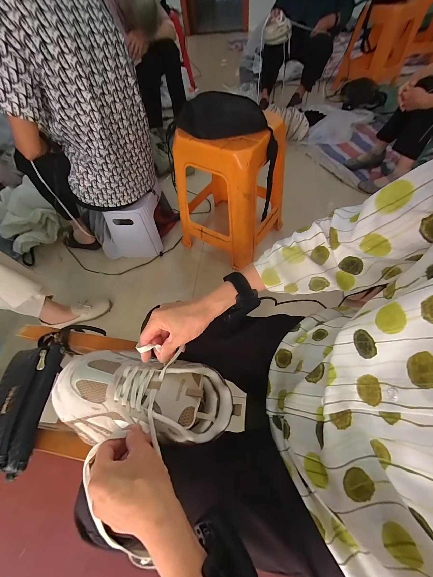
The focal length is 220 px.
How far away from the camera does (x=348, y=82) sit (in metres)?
1.613

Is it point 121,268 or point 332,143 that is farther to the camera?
point 332,143

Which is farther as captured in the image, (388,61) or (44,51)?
(388,61)

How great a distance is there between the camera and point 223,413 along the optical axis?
351 mm

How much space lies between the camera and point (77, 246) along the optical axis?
1105 millimetres

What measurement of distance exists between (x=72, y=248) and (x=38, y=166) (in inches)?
14.34

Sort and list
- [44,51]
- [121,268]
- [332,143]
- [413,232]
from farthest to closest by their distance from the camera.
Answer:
[332,143] → [121,268] → [44,51] → [413,232]

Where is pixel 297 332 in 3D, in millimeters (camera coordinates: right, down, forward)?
(139, 75, 382)

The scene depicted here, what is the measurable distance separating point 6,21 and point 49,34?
0.239 ft

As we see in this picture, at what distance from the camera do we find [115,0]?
1116mm

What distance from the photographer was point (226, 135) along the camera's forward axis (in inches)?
25.20

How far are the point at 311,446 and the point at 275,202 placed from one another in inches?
36.13

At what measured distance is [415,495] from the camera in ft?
0.621

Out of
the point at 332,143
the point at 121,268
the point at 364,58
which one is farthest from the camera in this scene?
the point at 364,58

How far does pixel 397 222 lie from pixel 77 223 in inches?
45.57

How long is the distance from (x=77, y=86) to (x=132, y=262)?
62.5 centimetres

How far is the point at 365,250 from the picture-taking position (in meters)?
0.269

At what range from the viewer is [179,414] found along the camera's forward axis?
318 mm

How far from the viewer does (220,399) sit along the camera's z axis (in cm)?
37.3

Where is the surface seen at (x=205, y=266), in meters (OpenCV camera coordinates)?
(-0.053, -0.105, 1.047)

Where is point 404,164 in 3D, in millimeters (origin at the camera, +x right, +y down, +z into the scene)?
(882, -585, 1015)

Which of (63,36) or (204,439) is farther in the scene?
(63,36)

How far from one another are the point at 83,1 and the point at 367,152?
141.8 cm
